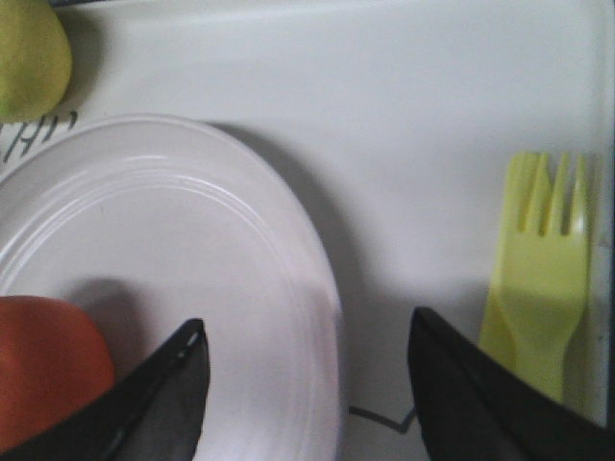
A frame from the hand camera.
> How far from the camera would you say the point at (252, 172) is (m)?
0.188 m.
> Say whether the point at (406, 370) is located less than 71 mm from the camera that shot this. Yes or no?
No.
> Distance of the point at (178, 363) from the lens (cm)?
9.0 cm.
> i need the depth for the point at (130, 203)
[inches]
8.4 in.
